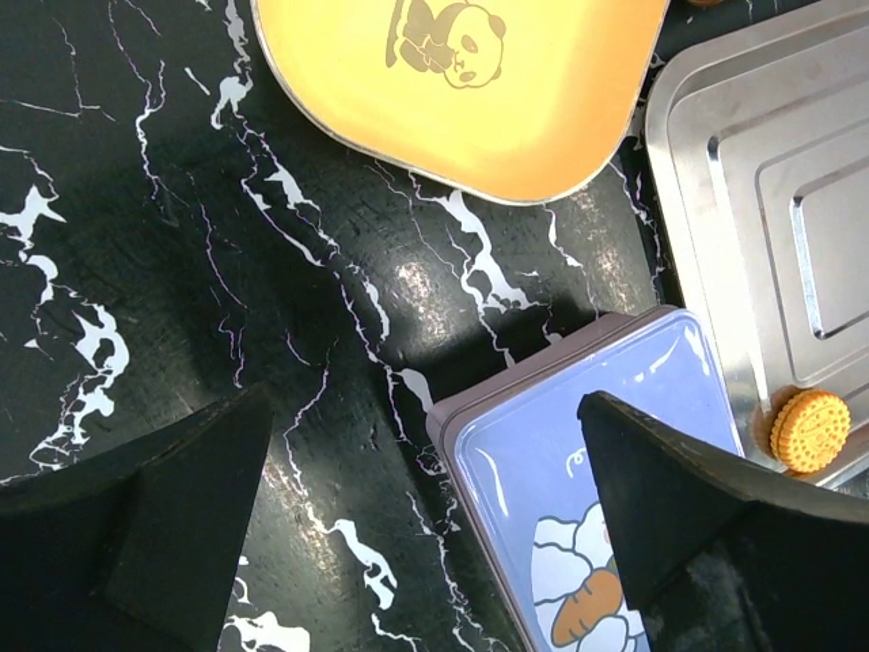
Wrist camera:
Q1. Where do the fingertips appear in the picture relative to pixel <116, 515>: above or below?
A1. above

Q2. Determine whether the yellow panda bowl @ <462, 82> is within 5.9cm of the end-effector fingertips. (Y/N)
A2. N

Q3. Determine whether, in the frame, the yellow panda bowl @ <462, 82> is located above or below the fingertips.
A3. above

